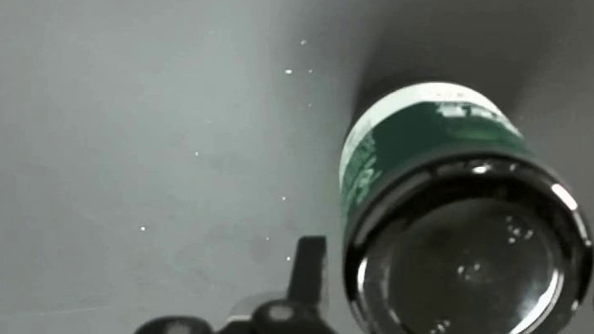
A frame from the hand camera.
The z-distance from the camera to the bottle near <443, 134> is 16 centimeters.
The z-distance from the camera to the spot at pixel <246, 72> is 25 centimeters.
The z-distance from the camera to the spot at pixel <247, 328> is 12 centimeters.
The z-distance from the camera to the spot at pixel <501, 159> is 14 centimeters.
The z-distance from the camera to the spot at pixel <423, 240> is 14 centimeters.
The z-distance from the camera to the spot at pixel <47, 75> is 25 centimeters.
